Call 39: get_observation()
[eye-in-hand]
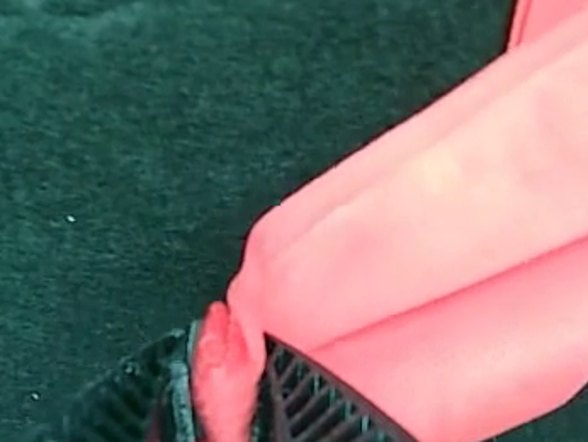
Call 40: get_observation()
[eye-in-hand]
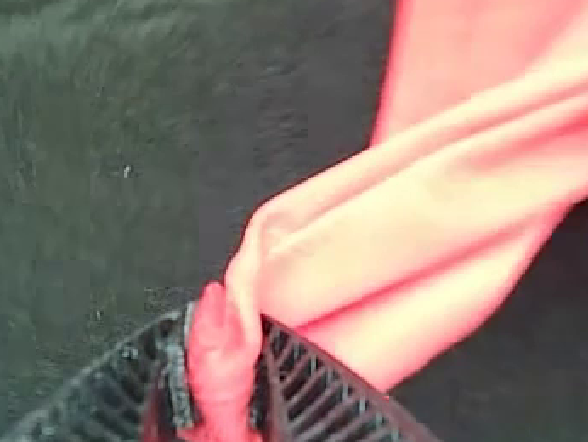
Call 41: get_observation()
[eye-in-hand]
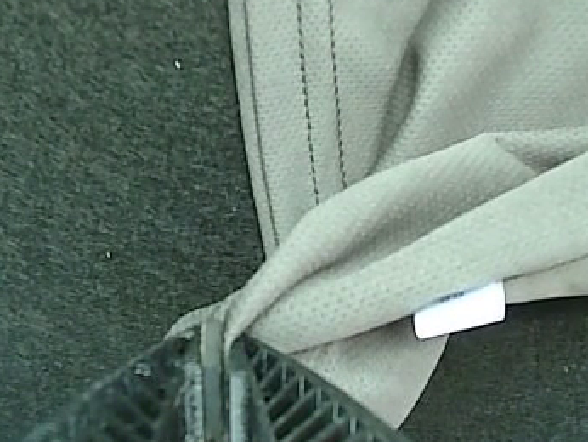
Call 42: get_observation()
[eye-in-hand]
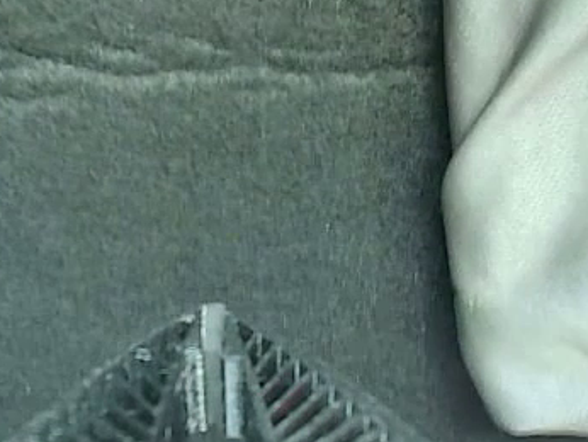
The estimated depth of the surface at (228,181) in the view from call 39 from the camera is 6.2 in.
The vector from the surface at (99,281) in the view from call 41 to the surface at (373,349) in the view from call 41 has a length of 2.6 in.
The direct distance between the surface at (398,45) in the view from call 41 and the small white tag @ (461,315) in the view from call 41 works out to 2.1 in.
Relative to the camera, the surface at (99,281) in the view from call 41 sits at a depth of 7.0 in.
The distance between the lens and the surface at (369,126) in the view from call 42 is 7.8 in.
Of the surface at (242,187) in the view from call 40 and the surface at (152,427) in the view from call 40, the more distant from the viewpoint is the surface at (242,187) in the view from call 40.
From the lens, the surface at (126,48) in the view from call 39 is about 5.8 in away.
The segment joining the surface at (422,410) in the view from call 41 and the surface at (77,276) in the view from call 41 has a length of 3.5 in.
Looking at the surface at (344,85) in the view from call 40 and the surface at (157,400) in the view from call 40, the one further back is the surface at (344,85) in the view from call 40.
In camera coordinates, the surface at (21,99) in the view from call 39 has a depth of 5.9 in.
